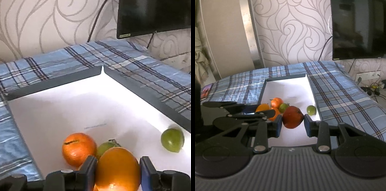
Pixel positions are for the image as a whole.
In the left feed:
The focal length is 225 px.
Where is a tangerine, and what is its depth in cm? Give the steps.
Position in the image: (78, 149)
Edges: (64, 158), (91, 138)
Apparent size = √((91 - 64)² + (158 - 138)²) = 34 px
True size ≈ 3.7 cm
Distance = focal length · true size / apparent size = 225 · 3.7 / 34 = 24.5 cm
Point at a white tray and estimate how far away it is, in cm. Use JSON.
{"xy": [59, 112], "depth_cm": 32.0}
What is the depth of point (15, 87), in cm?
38.1
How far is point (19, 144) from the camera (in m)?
0.270
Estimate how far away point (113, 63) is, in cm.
47.3
